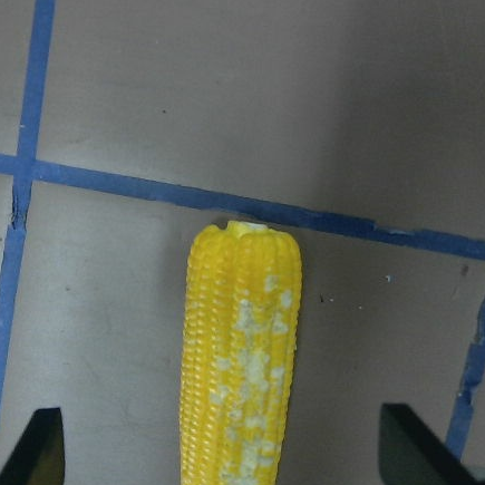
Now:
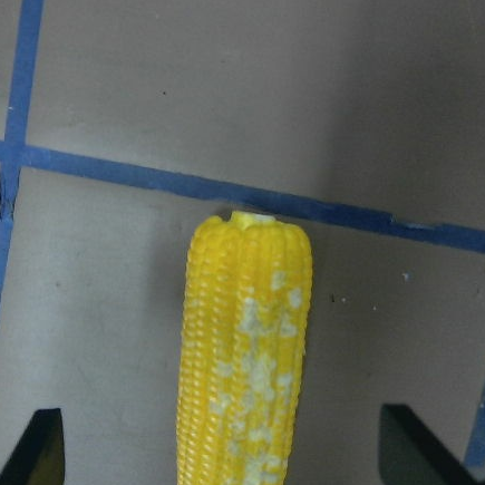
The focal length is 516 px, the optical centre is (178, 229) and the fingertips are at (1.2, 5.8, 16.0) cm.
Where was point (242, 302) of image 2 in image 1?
[238, 303]
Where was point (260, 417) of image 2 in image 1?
[255, 406]
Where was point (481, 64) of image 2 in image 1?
[457, 80]
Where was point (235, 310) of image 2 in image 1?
[232, 310]
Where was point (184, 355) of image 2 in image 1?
[186, 351]
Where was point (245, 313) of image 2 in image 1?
[241, 313]
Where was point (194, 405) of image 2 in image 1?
[195, 396]
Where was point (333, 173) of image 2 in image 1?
[322, 184]
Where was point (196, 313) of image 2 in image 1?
[196, 314]
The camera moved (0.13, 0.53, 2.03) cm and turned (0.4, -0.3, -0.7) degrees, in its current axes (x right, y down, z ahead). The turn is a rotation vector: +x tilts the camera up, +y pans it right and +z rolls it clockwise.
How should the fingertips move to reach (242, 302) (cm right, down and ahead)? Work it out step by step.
Match in image 1: (238, 303)
Lens distortion: small
With the camera's turn undone = (238, 303) rotated by (-0.4, 0.3, 0.7) degrees = (240, 307)
Shift in y = 307 − 302 = 5 px, too small to triangulate
Depth by eye ≈ 19.3 cm
Right of the camera = (x − centre x) × depth / focal length = (242 − 178) × 19.3 / 516 = 2.4 cm
Down from the camera = (y − centre y) × depth / focal length = (302 − 229) × 19.3 / 516 = 2.7 cm
From the fingertips = (right, down, depth) − fingertips = (2.4, 2.7, 19.3) − (1.2, 5.8, 16.0) = (1.2, -3.1, 3.3) cm
Between the fingers? no
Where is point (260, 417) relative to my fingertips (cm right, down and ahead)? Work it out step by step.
Match in image 1: (255, 406)
Lens distortion: small
With the camera's turn undone = (255, 406) rotated by (-0.4, 0.3, 0.7) degrees = (256, 411)
Shift in y = 411 − 417 = -6 px, too small to triangulate
Depth by eye ≈ 19.8 cm
Right of the camera = (x − centre x) × depth / focal length = (260 − 178) × 19.8 / 516 = 3.1 cm
Down from the camera = (y − centre y) × depth / focal length = (417 − 229) × 19.8 / 516 = 7.2 cm
From the fingertips = (right, down, depth) − fingertips = (3.1, 7.2, 19.8) − (1.2, 5.8, 16.0) = (1.9, 1.4, 3.8) cm
Between the fingers? no
